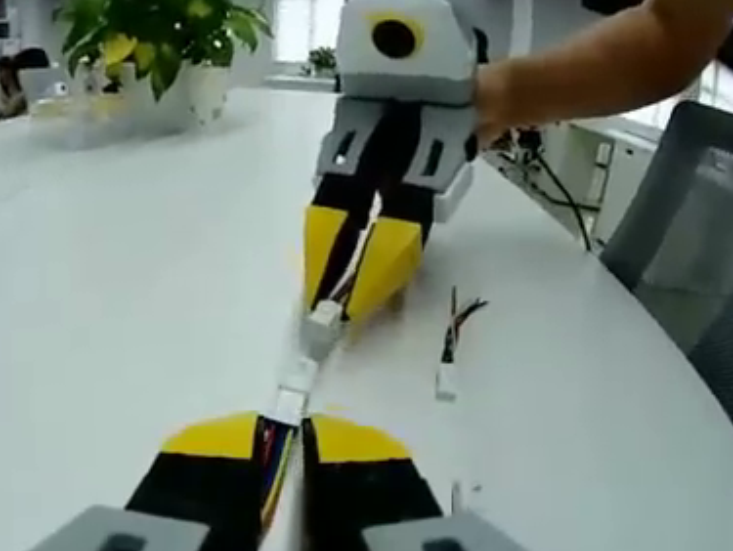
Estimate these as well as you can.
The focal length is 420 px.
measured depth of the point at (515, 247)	32.9 cm
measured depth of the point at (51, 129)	48.1 cm
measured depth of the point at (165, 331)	18.1 cm
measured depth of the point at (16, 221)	24.9 cm
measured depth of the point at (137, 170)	40.4 cm
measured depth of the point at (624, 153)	245.2 cm
